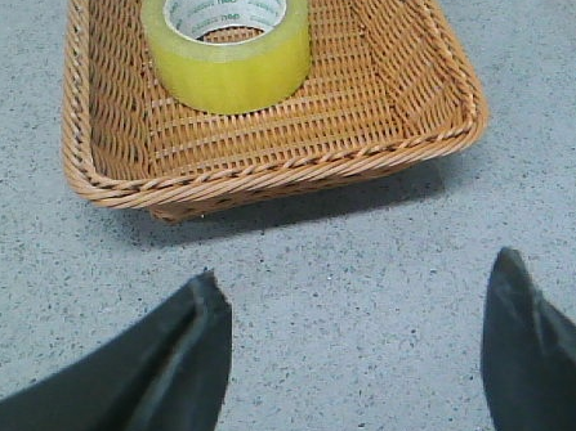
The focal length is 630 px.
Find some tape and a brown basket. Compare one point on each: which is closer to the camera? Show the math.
Tape: pixel (246, 75), depth ~ 41.1 cm
Brown basket: pixel (389, 99), depth ~ 45.5 cm
Comparison: 41.1 < 45.5
Closer: tape
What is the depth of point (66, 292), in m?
0.364
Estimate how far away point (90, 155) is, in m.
0.339
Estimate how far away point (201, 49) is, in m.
0.401
